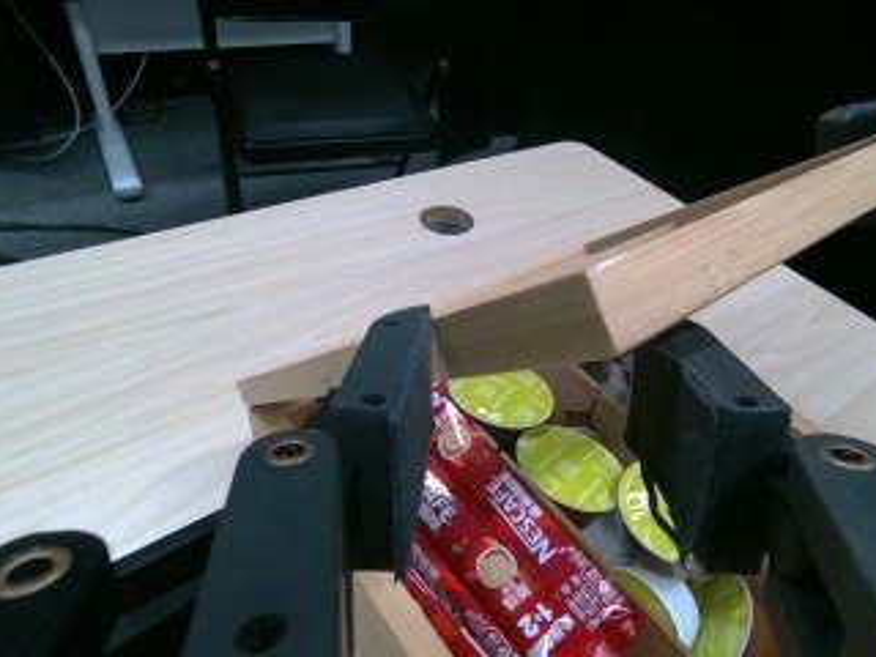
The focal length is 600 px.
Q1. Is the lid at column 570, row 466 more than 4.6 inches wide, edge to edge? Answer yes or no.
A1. no

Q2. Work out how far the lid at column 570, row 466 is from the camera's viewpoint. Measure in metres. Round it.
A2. 0.27 metres.

